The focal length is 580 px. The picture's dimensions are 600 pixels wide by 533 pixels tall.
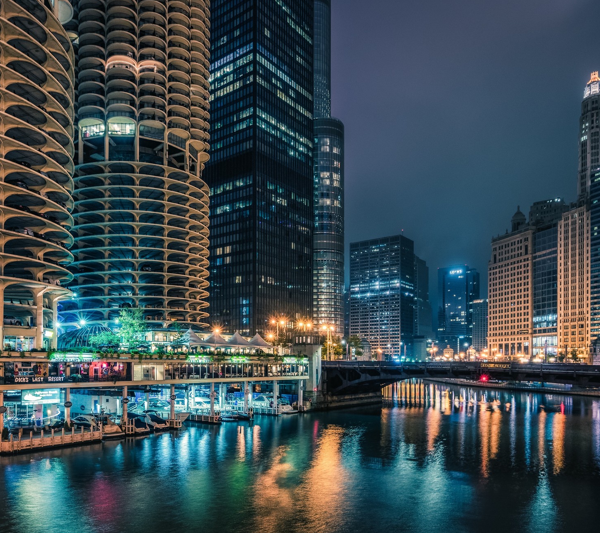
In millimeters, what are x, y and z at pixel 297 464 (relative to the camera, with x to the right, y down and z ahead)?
(-389, 26009, 75800)

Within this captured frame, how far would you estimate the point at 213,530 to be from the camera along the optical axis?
1991 inches

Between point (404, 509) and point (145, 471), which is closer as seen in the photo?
point (404, 509)

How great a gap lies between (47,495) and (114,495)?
21.5 ft

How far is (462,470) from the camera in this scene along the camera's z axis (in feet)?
246

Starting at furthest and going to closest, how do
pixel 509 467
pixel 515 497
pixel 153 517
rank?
pixel 509 467 → pixel 515 497 → pixel 153 517

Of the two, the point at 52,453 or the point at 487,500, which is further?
the point at 52,453

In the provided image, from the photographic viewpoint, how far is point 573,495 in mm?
64116

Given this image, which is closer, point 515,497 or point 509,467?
point 515,497

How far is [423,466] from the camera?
3021 inches

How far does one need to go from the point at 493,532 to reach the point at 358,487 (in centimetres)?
1745

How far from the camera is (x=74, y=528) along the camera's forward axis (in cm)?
4984

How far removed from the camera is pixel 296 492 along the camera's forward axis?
62820 mm

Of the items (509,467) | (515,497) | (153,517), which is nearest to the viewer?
(153,517)

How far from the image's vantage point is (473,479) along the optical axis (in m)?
70.5

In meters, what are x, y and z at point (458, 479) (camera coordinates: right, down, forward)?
(19.17, 25.79, 70.40)

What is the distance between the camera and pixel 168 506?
56.4 m

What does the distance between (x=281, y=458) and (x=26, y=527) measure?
121 ft

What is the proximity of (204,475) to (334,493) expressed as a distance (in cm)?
1612

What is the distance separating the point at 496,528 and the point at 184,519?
28538 mm

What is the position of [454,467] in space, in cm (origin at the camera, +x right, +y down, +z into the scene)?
(2038, 2650, 7661)

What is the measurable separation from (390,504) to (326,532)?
10962 mm

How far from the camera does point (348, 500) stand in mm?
60399
